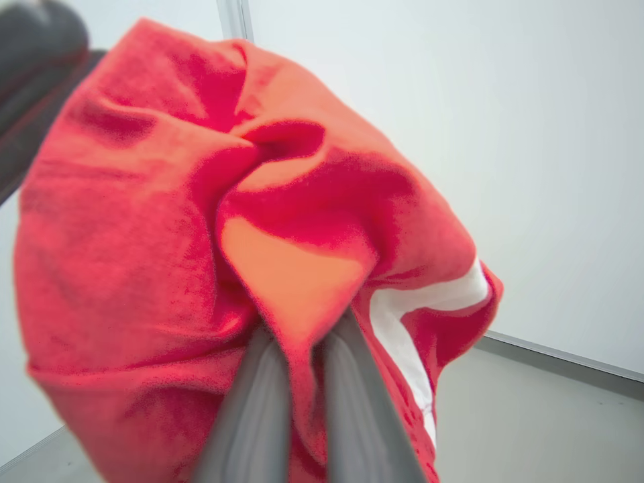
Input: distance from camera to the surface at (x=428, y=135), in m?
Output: Roughly 0.683 metres.
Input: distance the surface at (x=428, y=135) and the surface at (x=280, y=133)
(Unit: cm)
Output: Roughly 66.0 centimetres.
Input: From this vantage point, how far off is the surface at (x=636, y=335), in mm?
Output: Roughly 610 millimetres.
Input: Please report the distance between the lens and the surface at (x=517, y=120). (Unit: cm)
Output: Roughly 59.0 centimetres.
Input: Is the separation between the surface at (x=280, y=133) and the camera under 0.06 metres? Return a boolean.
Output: False
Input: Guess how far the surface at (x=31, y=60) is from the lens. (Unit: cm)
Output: Roughly 7.9 centimetres.
